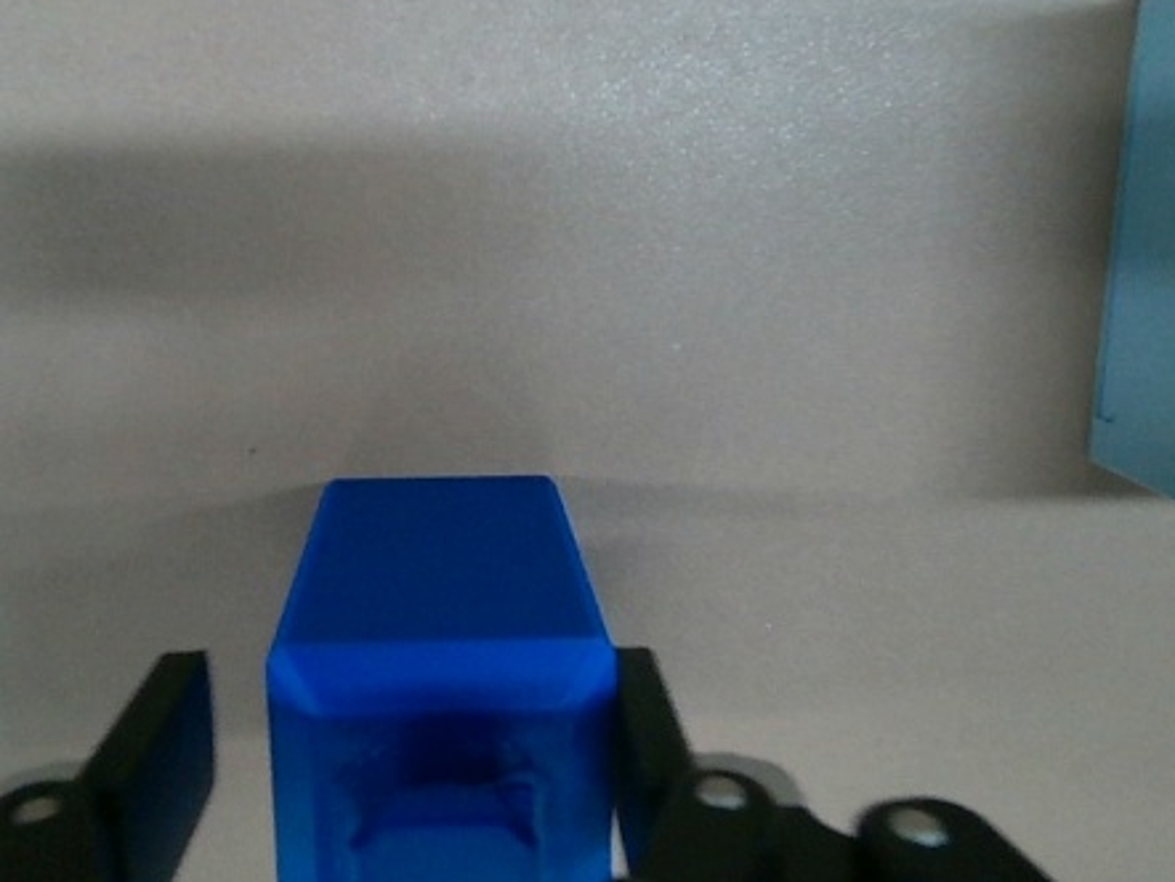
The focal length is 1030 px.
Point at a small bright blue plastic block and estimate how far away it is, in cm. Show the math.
Position in the image: (442, 662)
Edge pixels: (269, 715), (607, 715)
Span in pixels = 607 - 269 = 338 px
Physical span ≈ 4.4 cm
Distance from the camera = focal length × physical span / span in pixels = 1030 × 4.4 / 338 = 13.4 cm
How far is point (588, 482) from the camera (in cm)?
20.1
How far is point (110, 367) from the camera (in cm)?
19.3
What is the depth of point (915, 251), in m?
0.196
